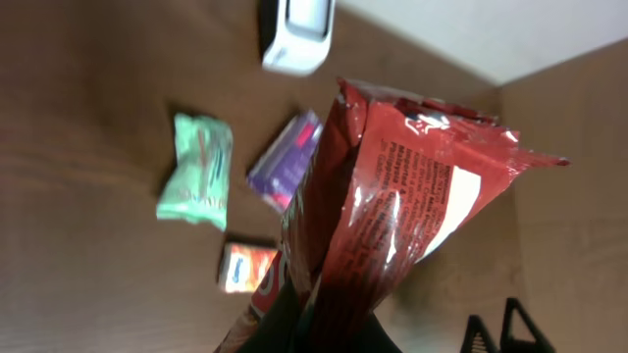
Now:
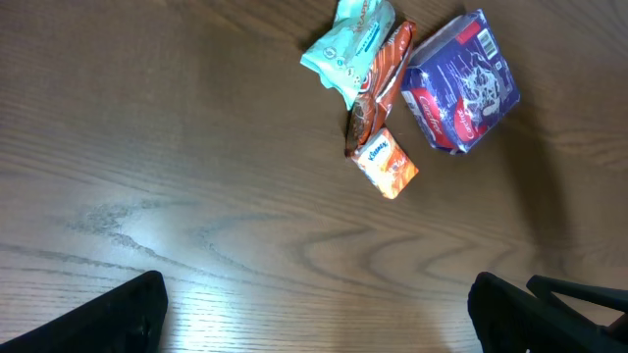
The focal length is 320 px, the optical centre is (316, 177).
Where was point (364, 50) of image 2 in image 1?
[216, 177]
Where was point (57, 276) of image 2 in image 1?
out of view
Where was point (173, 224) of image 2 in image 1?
out of view
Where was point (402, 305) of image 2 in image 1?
out of view
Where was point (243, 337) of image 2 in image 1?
out of view
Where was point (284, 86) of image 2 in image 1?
[138, 229]
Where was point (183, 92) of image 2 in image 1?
[8, 277]
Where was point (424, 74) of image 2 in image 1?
[275, 181]
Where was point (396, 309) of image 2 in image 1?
out of view
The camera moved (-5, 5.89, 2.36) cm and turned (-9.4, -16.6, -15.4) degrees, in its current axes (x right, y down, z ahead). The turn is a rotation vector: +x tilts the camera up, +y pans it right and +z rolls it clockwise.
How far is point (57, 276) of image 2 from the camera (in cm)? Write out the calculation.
In image 1: out of view, so can't triangulate
Depth ≈ 29.9 cm
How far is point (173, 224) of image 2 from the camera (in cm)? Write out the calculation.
In image 1: out of view, so can't triangulate
Depth ≈ 33.0 cm
